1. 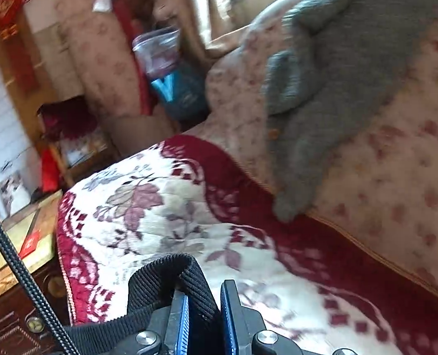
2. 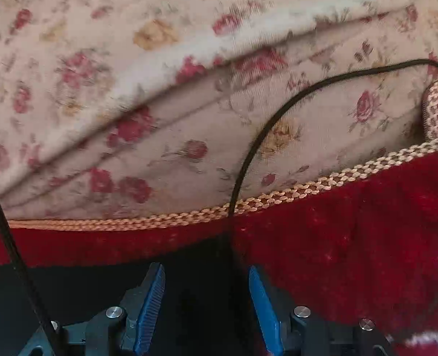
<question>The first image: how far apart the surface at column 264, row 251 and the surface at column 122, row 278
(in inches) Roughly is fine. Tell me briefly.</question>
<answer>approx 11 in</answer>
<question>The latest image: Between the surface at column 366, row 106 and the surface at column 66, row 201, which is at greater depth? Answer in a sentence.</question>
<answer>I think the surface at column 66, row 201.</answer>
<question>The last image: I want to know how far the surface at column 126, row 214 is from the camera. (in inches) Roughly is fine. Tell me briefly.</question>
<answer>6 in from the camera.</answer>
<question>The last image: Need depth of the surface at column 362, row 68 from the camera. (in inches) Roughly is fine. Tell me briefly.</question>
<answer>Maybe 4 in.</answer>
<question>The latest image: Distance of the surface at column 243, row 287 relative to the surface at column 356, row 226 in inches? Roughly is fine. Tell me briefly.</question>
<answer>Close to 3 in.</answer>
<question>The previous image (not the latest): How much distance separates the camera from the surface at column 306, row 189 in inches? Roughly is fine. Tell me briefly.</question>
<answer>Close to 18 in.</answer>
